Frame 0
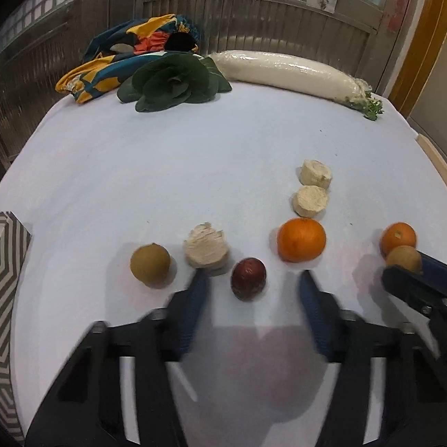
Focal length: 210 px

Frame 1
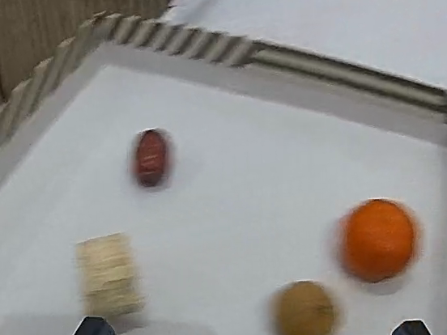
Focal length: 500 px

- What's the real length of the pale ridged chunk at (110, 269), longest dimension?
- 3.1 centimeters
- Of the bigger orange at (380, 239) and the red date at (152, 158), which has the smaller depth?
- The bigger orange
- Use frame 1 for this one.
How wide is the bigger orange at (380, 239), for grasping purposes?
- 3.3 centimeters
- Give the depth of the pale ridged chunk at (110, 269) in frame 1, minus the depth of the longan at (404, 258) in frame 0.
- 6.1 centimeters
